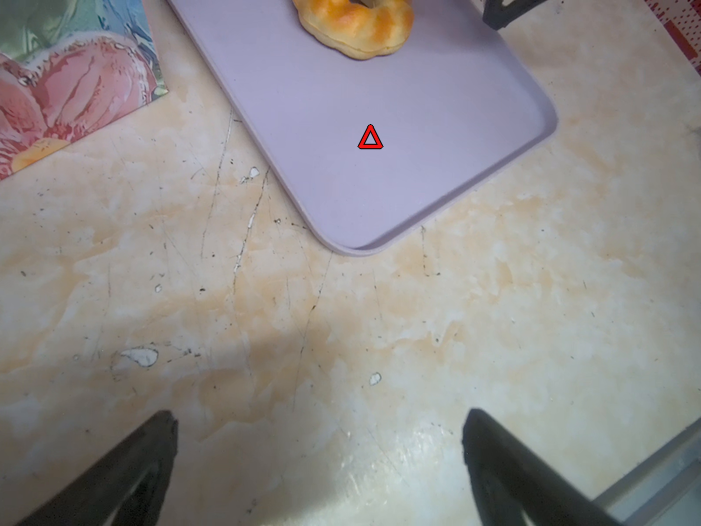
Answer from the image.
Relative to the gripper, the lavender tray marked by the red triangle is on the right.
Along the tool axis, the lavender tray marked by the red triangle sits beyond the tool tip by 18 cm.
